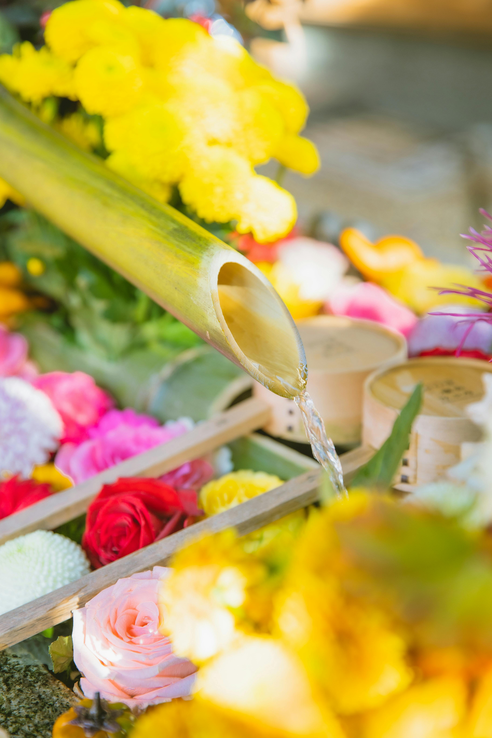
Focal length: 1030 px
Input: need distance the magenta flower at column 115, row 443 to the cut end of bamboo at column 257, row 325
[centimeters] Just the number.
Output: 16.5
Input: Length of the magenta flower at column 115, row 443? [centimeters] Just the number.
Output: 8.9
Input: Please estimate the real-world length of the wooden cup at column 334, row 375, taking its longest visible dimension. [centimeters] Just the number.
Output: 9.1
Input: I'd like the real length of the cut end of bamboo at column 257, row 325, please. [centimeters] Just the number.
Output: 7.9
